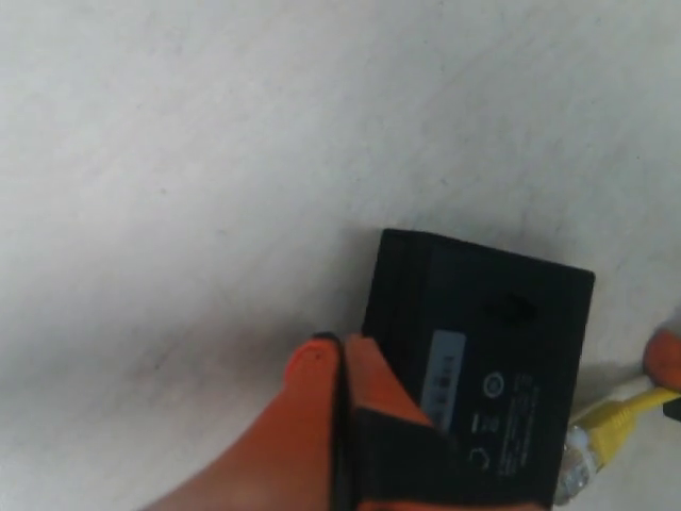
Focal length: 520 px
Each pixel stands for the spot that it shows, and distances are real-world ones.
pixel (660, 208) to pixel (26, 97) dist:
8 in
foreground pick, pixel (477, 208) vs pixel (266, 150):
Pixel (266, 150)
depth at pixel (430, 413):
5 in
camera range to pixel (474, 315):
5 in
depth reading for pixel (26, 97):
4 in
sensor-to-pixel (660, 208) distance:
7 in
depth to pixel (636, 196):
7 in
